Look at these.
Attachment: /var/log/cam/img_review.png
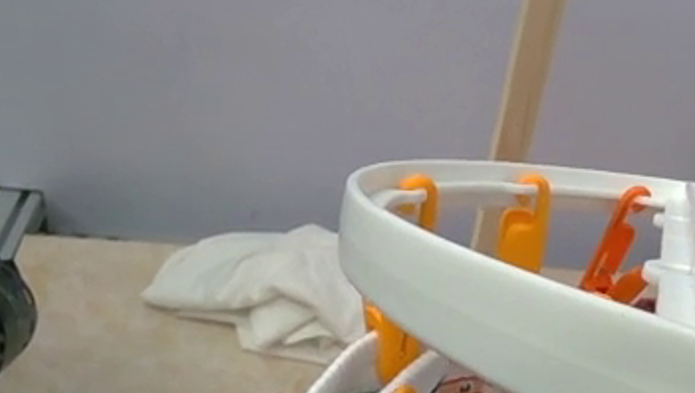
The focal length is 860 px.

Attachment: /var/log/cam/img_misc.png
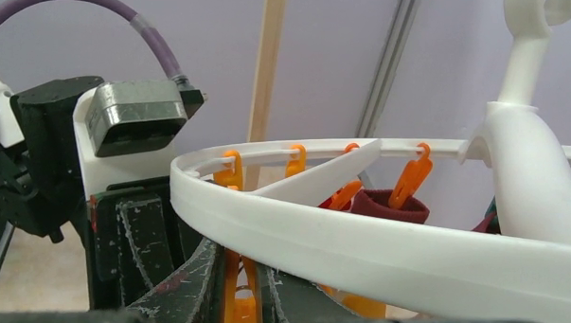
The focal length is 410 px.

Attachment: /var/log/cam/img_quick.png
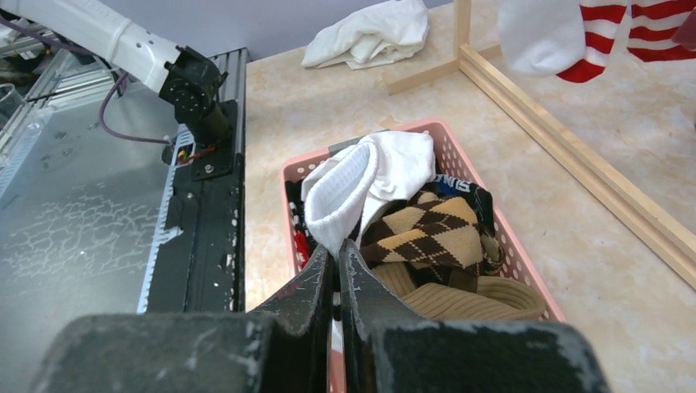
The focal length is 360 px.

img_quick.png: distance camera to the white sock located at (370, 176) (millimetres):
151
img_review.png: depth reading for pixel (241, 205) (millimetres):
960
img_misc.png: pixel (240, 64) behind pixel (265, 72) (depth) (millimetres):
300
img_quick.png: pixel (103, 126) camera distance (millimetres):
731
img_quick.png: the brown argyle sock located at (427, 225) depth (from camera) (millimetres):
319
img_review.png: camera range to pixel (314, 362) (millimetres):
784
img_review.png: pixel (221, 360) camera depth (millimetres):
780
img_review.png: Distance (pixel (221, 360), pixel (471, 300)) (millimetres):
679
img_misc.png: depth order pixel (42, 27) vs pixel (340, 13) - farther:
pixel (340, 13)
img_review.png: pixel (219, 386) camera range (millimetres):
753
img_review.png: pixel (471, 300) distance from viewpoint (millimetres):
127
